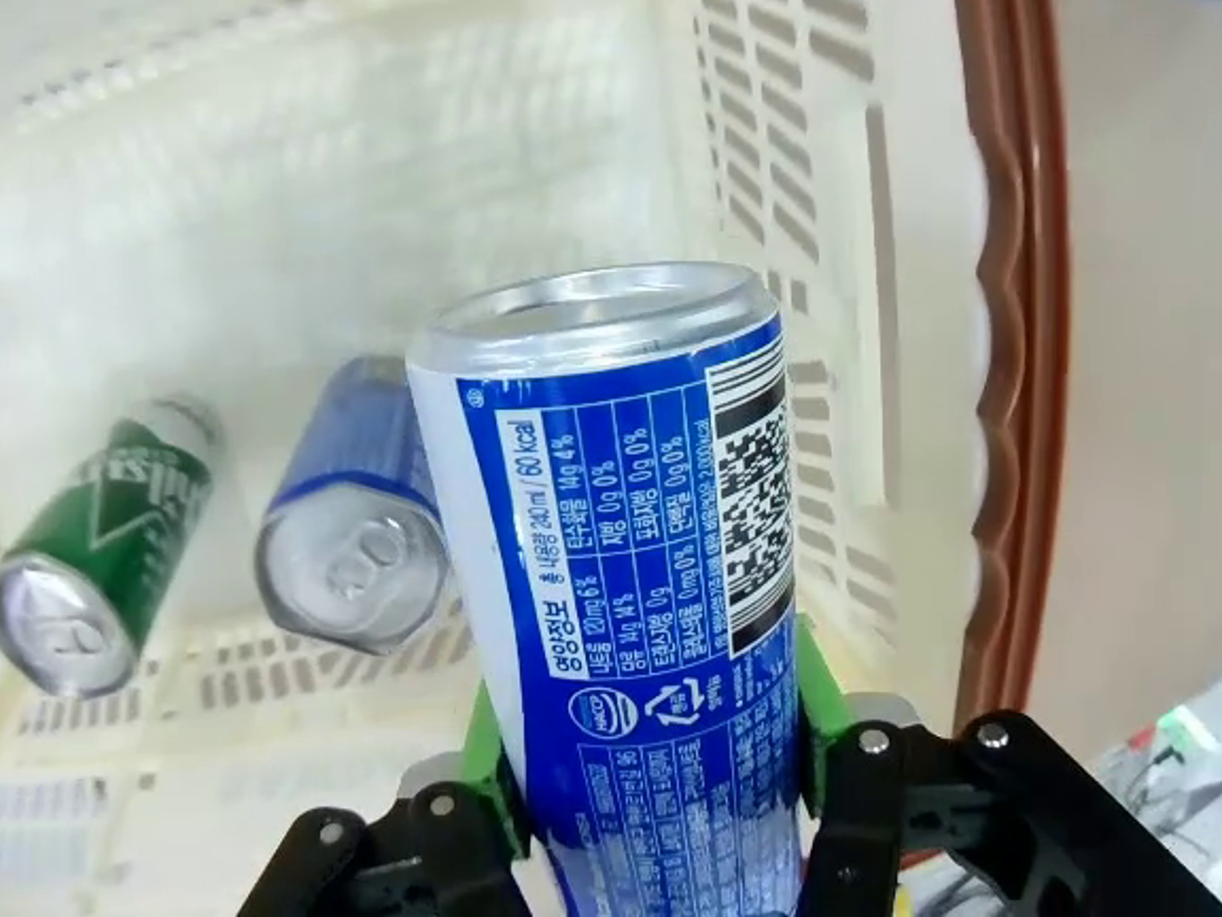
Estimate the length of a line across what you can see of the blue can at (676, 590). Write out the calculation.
Real size ≈ 4.4 cm
Edge pixels: (464, 599), (791, 586)
Apparent size = √((791 − 464)² + (599 − 586)²) = 327 px
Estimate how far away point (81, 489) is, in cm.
19.4
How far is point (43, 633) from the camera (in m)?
0.165
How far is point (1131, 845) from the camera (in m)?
0.072
